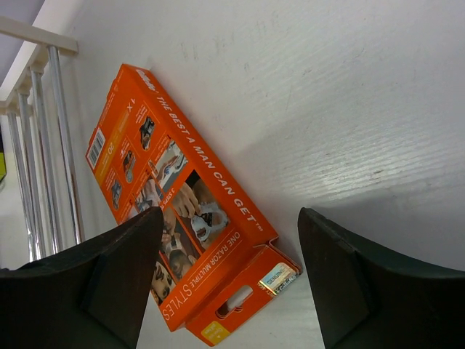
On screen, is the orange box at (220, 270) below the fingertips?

yes

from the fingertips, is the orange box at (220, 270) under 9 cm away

yes

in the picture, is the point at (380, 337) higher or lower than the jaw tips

lower

